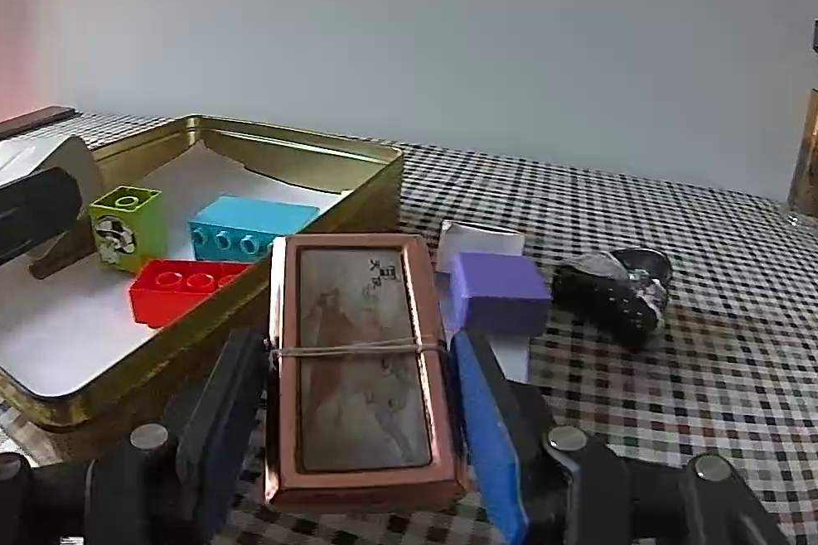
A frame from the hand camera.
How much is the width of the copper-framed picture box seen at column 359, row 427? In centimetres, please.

Approximately 3.8 cm.

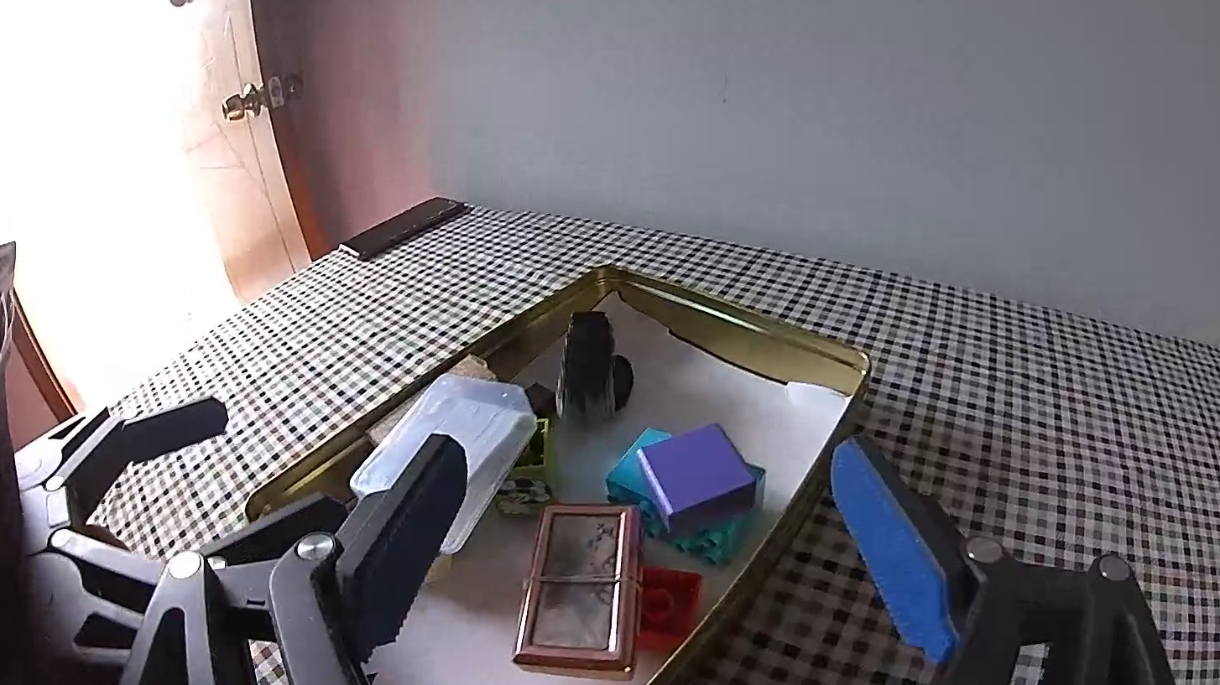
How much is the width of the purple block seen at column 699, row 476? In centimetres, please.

Approximately 3.8 cm.

